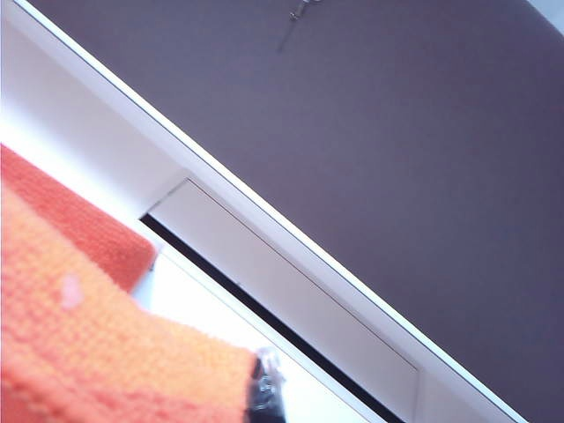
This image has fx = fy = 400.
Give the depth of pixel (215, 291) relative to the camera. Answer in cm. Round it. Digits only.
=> 41
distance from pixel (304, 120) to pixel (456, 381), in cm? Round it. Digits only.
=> 41
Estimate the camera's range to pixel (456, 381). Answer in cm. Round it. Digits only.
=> 55
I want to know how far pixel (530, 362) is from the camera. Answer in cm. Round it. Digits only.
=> 50
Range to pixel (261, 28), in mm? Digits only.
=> 393
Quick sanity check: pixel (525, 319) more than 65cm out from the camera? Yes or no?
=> No.
